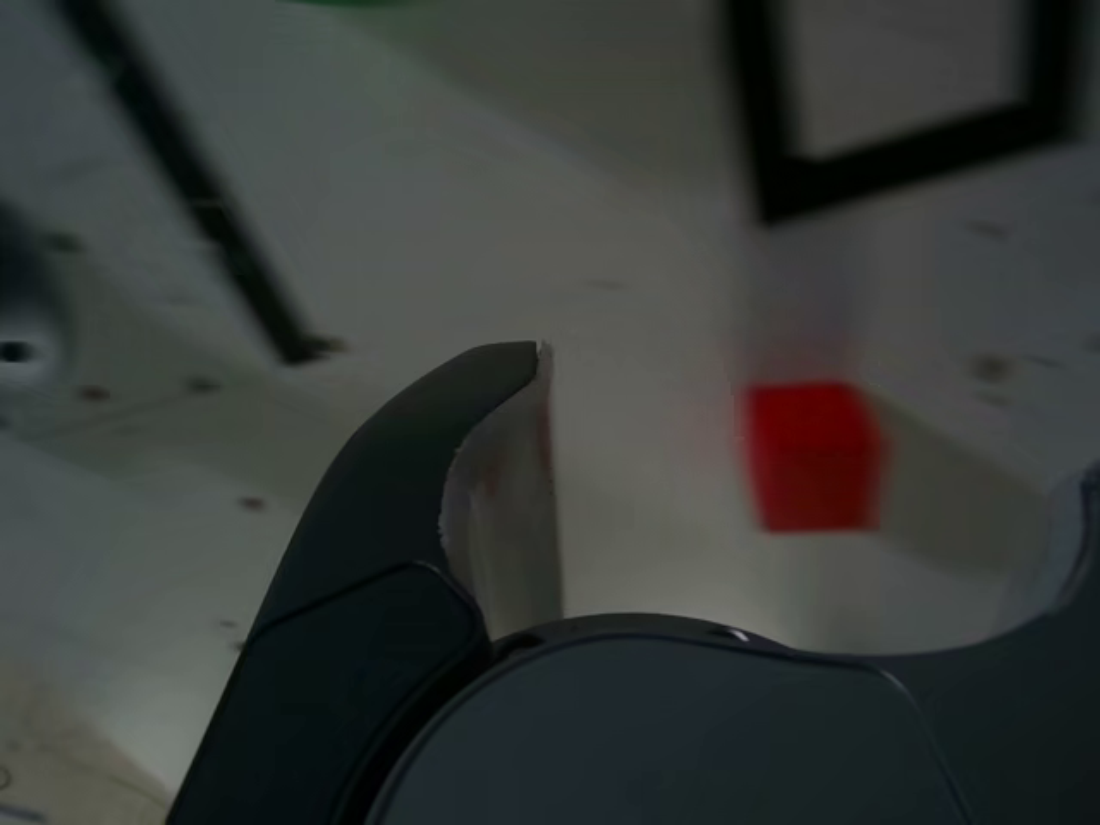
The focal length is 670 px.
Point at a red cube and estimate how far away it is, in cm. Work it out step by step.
Location: (812, 454)
Endpoints: (746, 458), (883, 453)
Apparent size = sqrt((883 - 746)**2 + (458 - 453)**2) = 137 px
Physical size ~ 4.7 cm
Distance = focal length * physical size / apparent size = 670 * 4.7 / 137 = 23.0 cm
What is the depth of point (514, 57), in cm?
20.3
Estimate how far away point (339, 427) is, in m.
0.290
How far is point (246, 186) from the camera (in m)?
0.233
